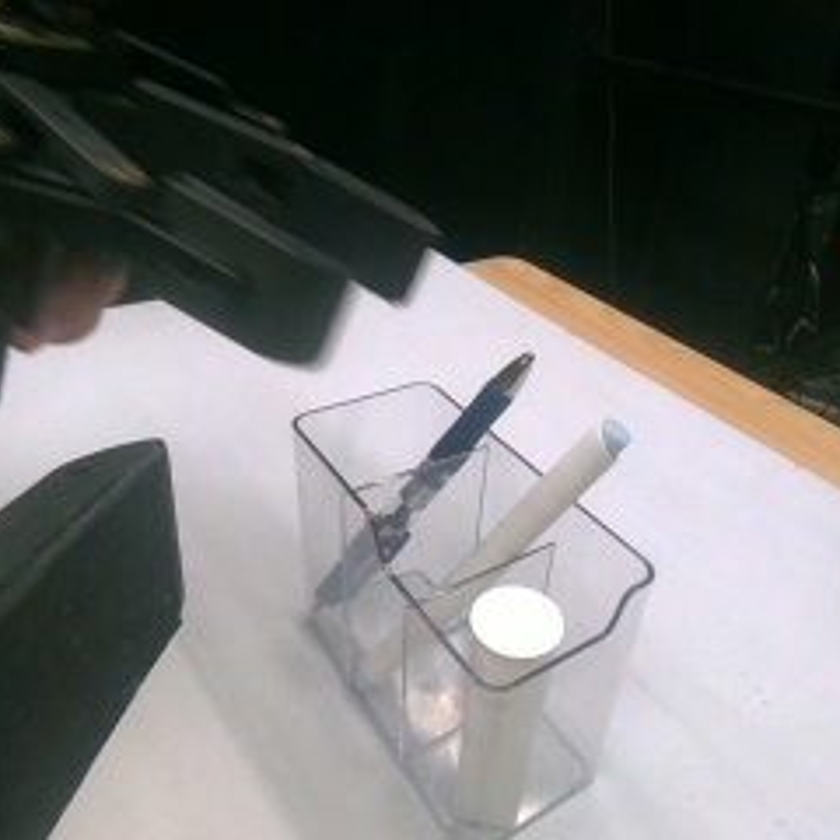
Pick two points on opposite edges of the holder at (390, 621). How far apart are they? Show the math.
True size ≈ 15.4 cm
Opposite edges: (350, 404), (593, 768)
Size in pixels = √((593 - 350)² + (768 - 404)²) = 438 px
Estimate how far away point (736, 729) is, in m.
0.291
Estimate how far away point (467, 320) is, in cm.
59.3
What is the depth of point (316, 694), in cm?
29.4
